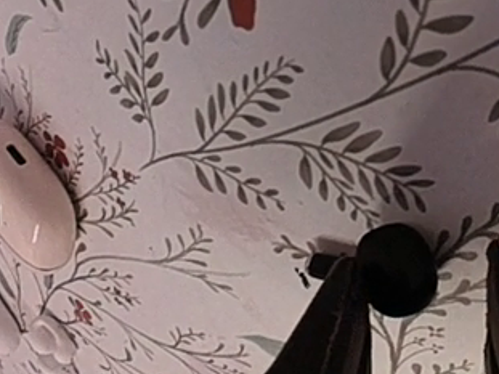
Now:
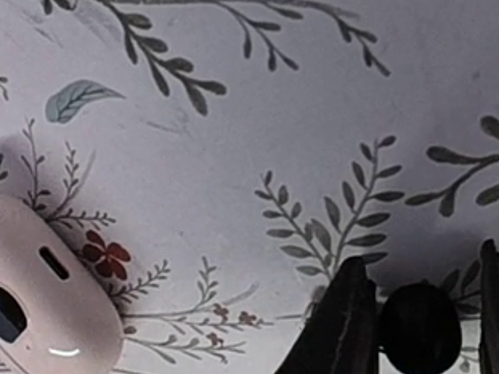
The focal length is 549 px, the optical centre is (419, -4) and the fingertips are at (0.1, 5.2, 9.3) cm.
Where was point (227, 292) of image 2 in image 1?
[111, 155]
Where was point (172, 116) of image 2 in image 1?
[51, 20]
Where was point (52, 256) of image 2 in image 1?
[15, 150]
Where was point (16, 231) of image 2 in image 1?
out of view
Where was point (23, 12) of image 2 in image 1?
out of view
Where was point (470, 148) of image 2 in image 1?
out of view
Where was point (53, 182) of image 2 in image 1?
[21, 101]
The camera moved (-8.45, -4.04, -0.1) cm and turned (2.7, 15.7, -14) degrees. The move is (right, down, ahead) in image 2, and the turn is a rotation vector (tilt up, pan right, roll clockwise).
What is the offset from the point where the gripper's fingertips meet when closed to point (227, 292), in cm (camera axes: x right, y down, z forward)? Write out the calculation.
In image 1: (111, 155)
Lens distortion: too large to triangulate
Estimated depth ~ 10.1 cm
Right of the camera ~ -4.1 cm
Down from the camera ~ 6.4 cm
Offset = (right, down, depth) - fingertips = (-4.1, 6.4, 10.1) - (0.1, 5.2, 9.3) = (-4.2, 1.2, 0.8) cm
If I closed now, would that point be between the fingertips? maybe
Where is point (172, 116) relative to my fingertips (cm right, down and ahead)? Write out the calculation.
In image 1: (51, 20)
Lens distortion: too large to triangulate
Estimated depth ~ 9.8 cm
Right of the camera ~ -4.8 cm
Down from the camera ~ 2.3 cm
Offset = (right, down, depth) - fingertips = (-4.8, 2.3, 9.8) - (0.1, 5.2, 9.3) = (-4.9, -2.9, 0.5) cm
If I closed now, would that point be between the fingertips? no
